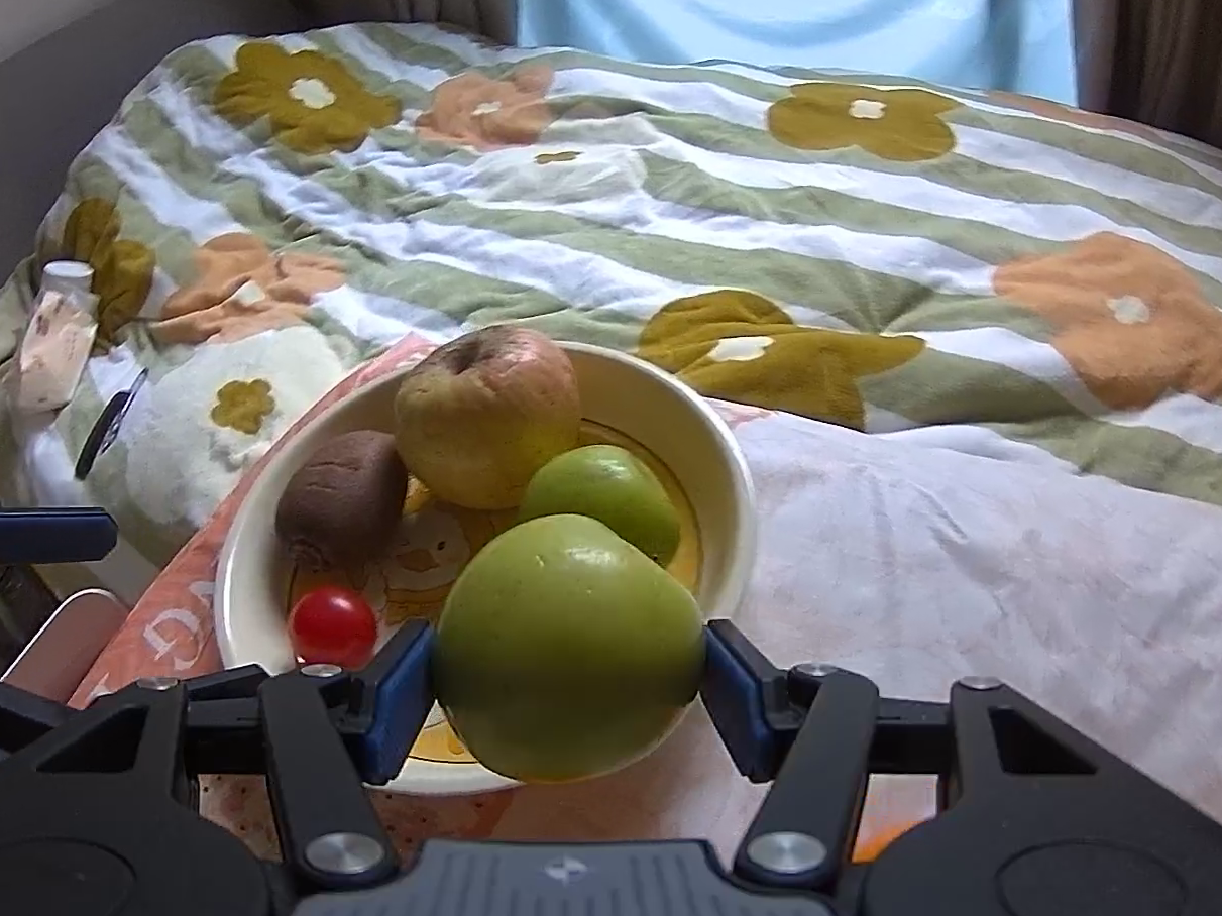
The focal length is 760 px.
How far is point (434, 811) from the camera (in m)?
0.222
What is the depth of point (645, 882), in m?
0.054
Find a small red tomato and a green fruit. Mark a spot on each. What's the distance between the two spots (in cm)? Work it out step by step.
Small red tomato: at (331, 621), depth: about 24.7 cm
Green fruit: at (566, 667), depth: about 11.7 cm
Gap across the image: about 8.3 cm
Depth gap = 24.7 - 11.7 = 13.0 cm
Distance = sqrt(gap across the image^2 + depth gap^2) = sqrt(8.3^2 + 13.0^2) = 15.4 cm
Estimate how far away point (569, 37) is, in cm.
144.1
